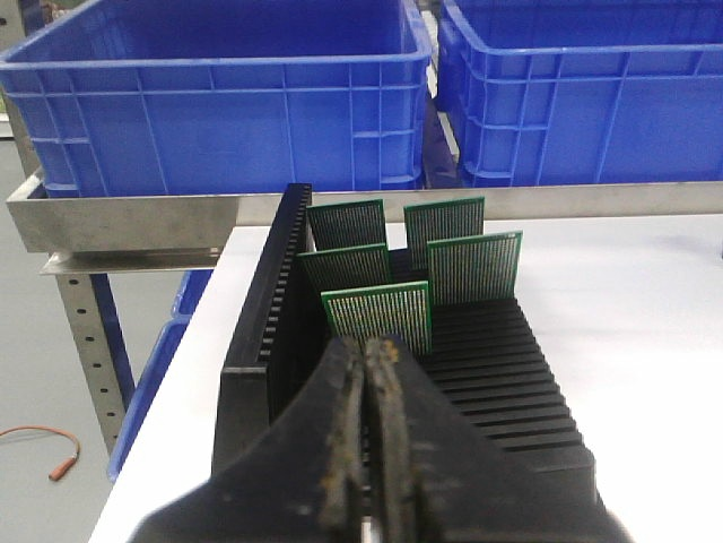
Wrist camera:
**Question:** Point to a black slotted rack, then give the depth in millimetres.
**Answer:** column 508, row 373, 332 millimeters

